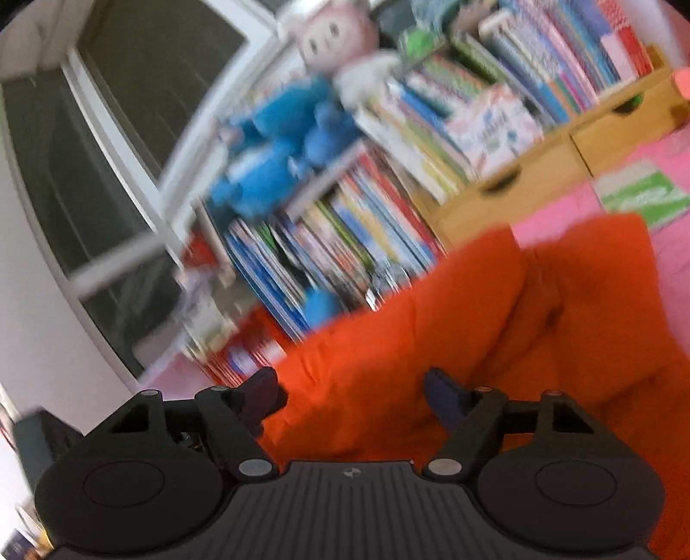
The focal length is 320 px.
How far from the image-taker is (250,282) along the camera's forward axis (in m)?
0.614

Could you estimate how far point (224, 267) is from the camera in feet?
2.053

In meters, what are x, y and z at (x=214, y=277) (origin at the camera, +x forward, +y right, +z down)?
(0.637, -0.289, -0.042)

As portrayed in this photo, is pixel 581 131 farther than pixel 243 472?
Yes

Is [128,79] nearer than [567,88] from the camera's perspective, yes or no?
No

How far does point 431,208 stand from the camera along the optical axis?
1.629ft

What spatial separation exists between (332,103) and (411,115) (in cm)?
14.9

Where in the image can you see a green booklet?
[642, 194]

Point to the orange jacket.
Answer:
[538, 327]

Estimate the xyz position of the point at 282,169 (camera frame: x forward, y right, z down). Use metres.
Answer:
(0.536, -0.123, -0.228)

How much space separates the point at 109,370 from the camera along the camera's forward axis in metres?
0.666

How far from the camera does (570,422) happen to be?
71 mm

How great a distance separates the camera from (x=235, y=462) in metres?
0.057

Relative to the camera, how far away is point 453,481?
2.10 inches

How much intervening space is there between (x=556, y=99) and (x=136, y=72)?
4.193 feet

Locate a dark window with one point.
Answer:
[75,161]

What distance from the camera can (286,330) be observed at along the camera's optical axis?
63.4 centimetres

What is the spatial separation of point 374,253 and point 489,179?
232 millimetres

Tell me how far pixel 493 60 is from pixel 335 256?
41.7 centimetres

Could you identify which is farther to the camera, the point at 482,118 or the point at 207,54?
the point at 207,54
